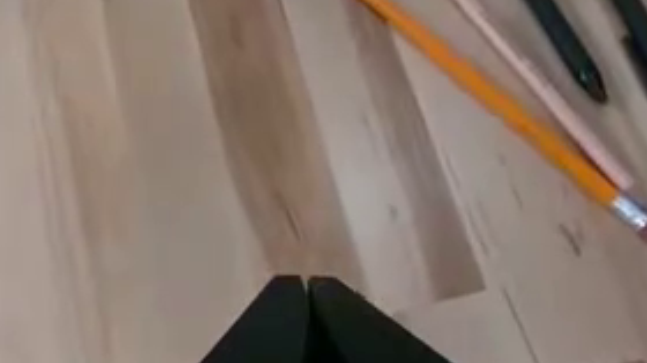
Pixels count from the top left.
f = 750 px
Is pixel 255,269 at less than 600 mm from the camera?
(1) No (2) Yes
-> 2
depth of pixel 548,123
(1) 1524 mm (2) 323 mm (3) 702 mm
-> 2
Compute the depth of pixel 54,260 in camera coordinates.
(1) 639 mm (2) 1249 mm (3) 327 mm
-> 3
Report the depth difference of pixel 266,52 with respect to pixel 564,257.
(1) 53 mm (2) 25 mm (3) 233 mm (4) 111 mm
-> 1
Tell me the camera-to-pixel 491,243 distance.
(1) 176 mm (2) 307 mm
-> 2
